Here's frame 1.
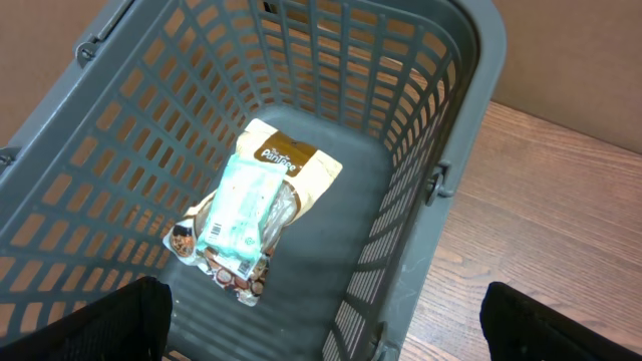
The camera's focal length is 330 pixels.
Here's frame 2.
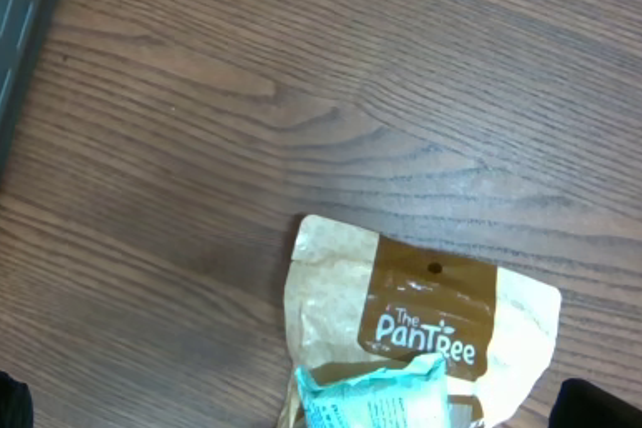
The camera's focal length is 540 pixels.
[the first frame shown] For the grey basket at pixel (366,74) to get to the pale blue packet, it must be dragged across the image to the left.
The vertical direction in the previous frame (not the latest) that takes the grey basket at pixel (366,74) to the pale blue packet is down.
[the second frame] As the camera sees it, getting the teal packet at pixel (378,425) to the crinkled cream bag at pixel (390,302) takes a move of 9 mm right, 58 mm up and 16 mm forward.
